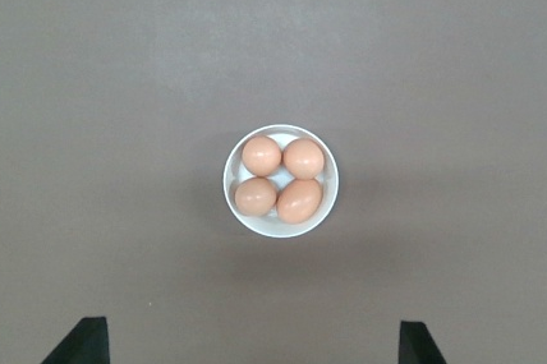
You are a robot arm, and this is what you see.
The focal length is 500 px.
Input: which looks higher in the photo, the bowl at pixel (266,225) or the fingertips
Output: the bowl at pixel (266,225)
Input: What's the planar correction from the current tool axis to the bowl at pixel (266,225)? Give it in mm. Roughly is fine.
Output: 12 left and 60 down
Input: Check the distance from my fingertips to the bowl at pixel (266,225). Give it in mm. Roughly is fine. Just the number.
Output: 363
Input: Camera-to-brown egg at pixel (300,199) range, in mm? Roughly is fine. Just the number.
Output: 515
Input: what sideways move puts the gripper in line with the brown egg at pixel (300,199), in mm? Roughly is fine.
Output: 25 right
